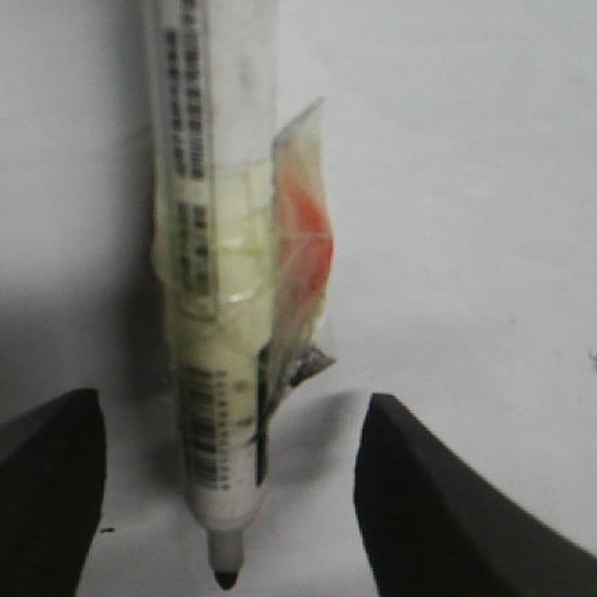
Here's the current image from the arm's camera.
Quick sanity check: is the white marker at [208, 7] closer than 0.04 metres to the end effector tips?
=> Nope
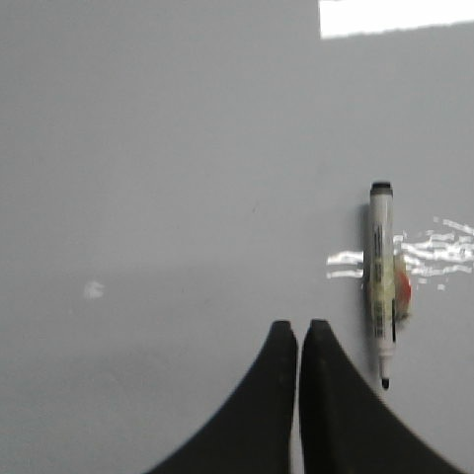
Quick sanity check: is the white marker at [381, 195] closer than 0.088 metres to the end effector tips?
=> Nope
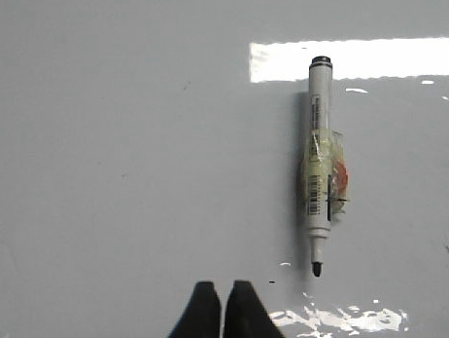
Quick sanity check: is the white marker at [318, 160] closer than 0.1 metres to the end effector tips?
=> Nope
